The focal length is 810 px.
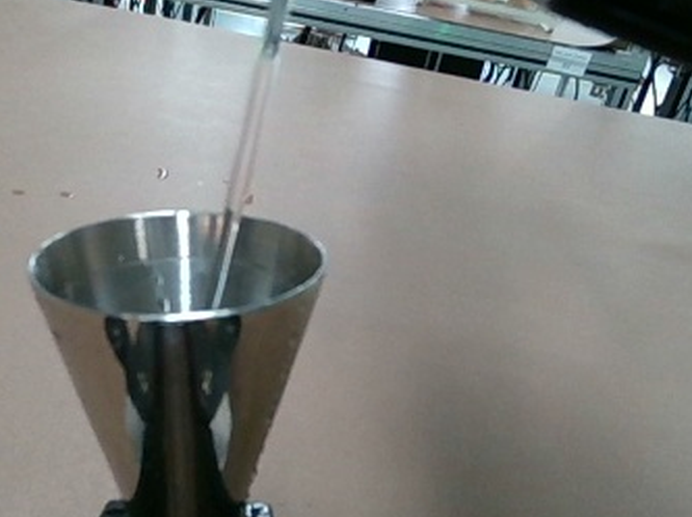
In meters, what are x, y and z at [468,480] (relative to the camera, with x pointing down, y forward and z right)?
(0.092, 0.340, 0.050)

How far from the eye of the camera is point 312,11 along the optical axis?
1655 mm

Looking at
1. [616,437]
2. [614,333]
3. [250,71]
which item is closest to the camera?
[616,437]

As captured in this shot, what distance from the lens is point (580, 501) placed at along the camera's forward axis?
346mm

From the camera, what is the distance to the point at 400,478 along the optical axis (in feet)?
1.08

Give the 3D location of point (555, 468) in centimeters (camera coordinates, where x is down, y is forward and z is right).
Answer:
(9.2, 36.3, 9.0)

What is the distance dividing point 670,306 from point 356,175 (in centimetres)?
25.2

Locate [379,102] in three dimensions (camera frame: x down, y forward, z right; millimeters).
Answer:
(-174, 917, 34)

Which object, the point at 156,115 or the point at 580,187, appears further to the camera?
the point at 580,187

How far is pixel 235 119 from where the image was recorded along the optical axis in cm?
74.2

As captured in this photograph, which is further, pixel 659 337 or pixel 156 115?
pixel 156 115

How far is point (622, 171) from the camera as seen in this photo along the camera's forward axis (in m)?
0.87

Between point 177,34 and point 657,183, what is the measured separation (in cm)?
59.5

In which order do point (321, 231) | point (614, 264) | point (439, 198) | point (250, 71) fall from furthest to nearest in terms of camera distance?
point (250, 71), point (439, 198), point (614, 264), point (321, 231)

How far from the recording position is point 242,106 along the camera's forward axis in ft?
2.57

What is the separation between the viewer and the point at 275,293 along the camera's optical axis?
14.1cm

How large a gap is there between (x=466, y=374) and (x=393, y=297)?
3.07 inches

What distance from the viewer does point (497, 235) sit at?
2.011 ft

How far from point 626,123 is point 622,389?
714mm

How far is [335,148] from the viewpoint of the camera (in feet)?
2.38

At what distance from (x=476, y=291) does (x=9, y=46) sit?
57.4 centimetres

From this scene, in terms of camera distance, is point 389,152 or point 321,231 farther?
point 389,152

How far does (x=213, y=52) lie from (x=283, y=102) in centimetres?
18.7
